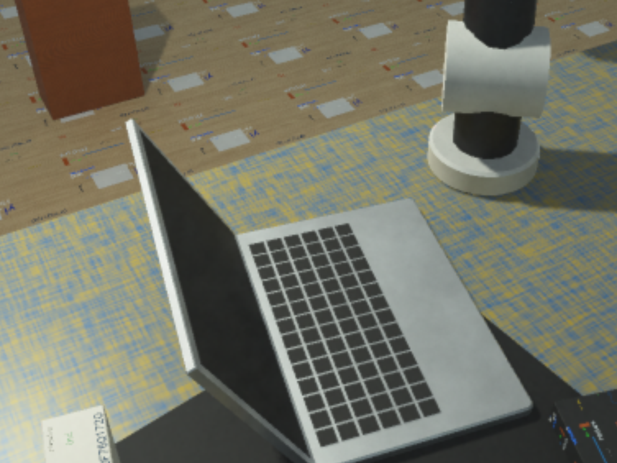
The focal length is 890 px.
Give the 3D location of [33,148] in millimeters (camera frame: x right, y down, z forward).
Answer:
(-788, -240, 2650)

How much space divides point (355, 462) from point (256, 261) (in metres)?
0.258

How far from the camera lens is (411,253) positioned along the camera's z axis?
0.934 metres

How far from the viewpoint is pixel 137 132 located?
2.700ft

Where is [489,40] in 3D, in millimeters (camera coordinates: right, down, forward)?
(193, -204, 926)

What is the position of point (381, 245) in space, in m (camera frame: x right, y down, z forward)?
(0.078, 0.015, 0.944)

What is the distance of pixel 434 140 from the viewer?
1043mm

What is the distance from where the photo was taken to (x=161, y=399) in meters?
0.822

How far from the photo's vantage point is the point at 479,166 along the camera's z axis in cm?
100.4

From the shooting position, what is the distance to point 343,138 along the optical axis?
1107 millimetres

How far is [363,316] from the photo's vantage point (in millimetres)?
870

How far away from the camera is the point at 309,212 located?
1006 millimetres

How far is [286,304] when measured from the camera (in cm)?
88.5
